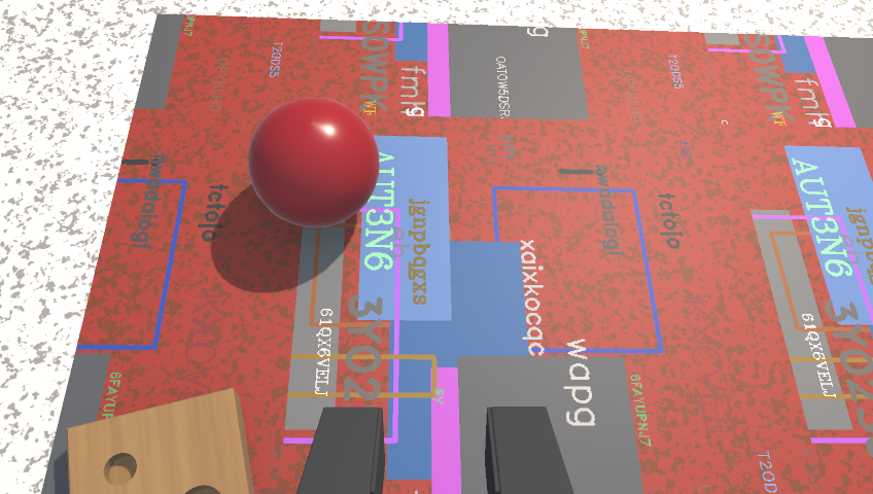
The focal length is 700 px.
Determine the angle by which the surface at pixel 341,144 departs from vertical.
56°.
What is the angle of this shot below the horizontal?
62°.
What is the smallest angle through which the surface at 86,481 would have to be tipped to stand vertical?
90°.
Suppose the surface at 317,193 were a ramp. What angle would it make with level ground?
63°.
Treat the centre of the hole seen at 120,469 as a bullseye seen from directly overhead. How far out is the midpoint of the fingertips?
8 cm.
